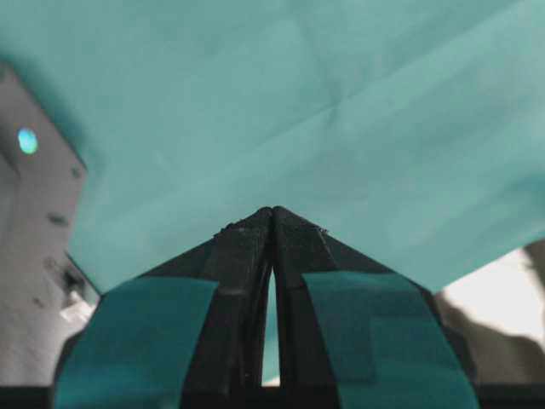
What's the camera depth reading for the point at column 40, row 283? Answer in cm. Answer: 40.9 centimeters
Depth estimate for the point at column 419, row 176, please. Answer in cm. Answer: 46.9 centimeters
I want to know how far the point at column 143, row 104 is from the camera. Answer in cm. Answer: 38.2 centimeters
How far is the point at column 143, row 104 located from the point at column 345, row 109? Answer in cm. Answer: 15.4 centimeters
